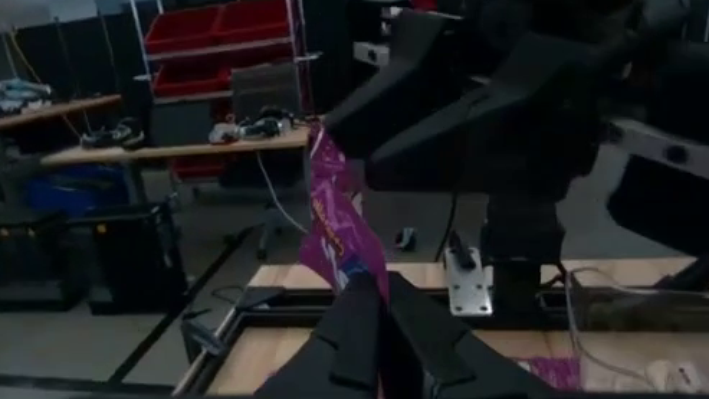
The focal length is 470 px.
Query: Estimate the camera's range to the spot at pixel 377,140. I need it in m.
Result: 0.179
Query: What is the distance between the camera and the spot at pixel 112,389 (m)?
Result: 1.732
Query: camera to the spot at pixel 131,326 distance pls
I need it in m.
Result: 2.154
